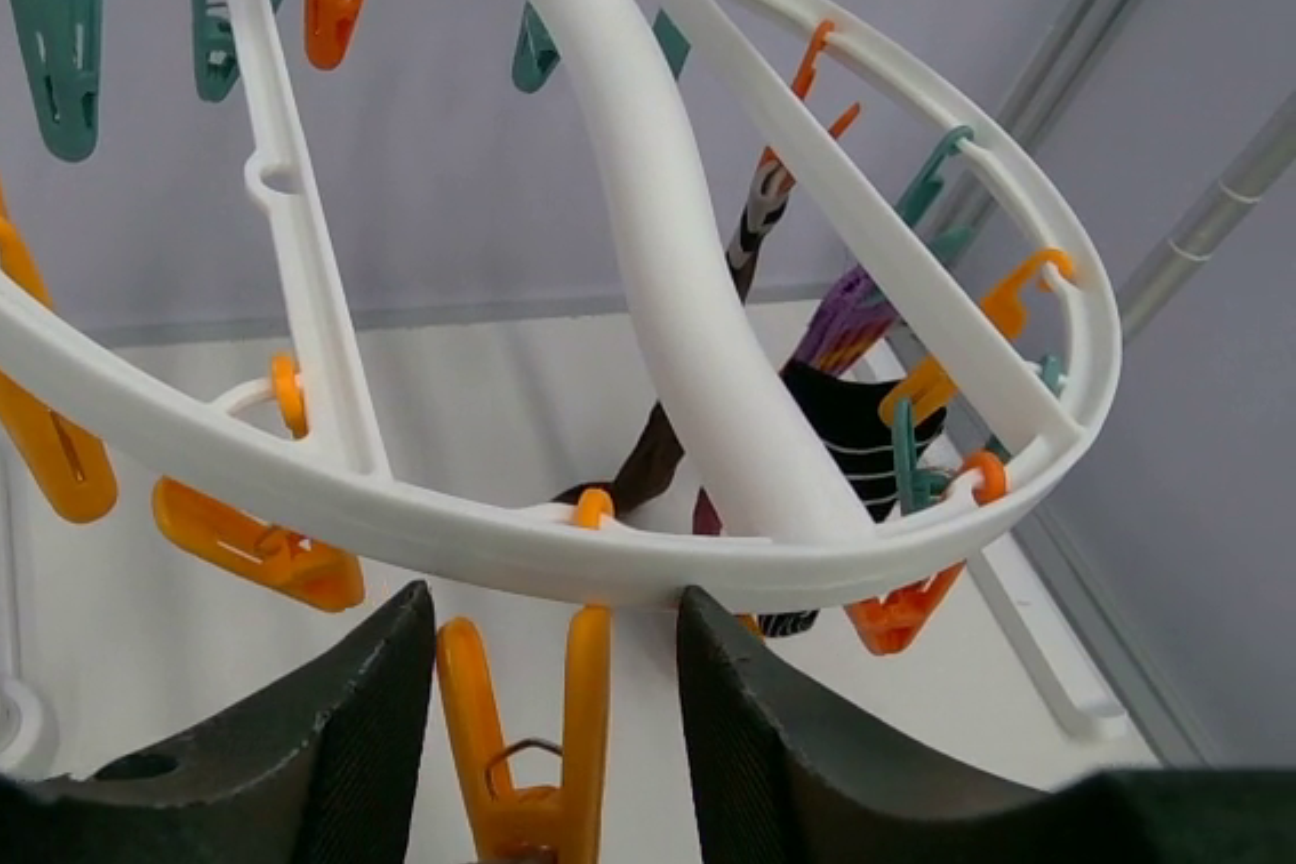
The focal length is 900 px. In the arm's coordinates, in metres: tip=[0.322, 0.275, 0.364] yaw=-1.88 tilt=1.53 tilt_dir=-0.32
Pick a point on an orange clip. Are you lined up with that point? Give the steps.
Orange clip: at (515, 819)
Where the gripper would land if lowered vertically: (551, 604)
Error right in the image: about -0.004 m
Error up in the image: about -0.031 m
Image right, in the arm's axes = (cos(yaw), sin(yaw)) = (cos(-1.88), sin(-1.88)) = (-0.304, -0.953)
Image up, in the arm's axes = (-sin(yaw), cos(yaw)) = (0.953, -0.304)
Move = error right * image right + error up * image up = -0.004 * (-0.304, -0.953) + (-0.031) * (0.953, -0.304) = (-0.028, 0.013) m
New position = tip + move = (0.322, 0.275) + (-0.028, 0.013) = (0.294, 0.288) m
Distance to move = sqrt((-0.028)^2 + 0.013^2) = 0.031 m
Lined up (within 0.02 m)? 0.031 >= 0.02, so no
